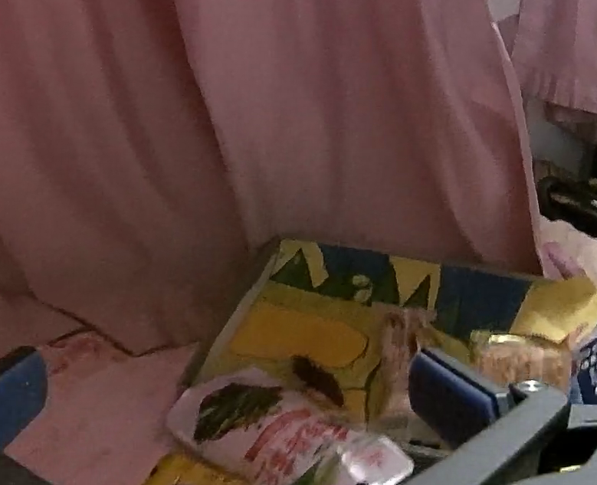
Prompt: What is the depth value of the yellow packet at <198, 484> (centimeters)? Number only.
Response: 33.4

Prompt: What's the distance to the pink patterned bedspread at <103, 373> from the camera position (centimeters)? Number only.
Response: 43.1

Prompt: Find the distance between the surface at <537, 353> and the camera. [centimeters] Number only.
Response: 38.6

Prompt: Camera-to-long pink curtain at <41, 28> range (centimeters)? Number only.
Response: 41.7

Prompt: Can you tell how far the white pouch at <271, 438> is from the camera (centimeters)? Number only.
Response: 34.7

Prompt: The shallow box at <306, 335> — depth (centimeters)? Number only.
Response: 51.1

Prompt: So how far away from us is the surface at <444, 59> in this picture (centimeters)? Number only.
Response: 47.7

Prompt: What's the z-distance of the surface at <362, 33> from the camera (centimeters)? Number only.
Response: 52.3

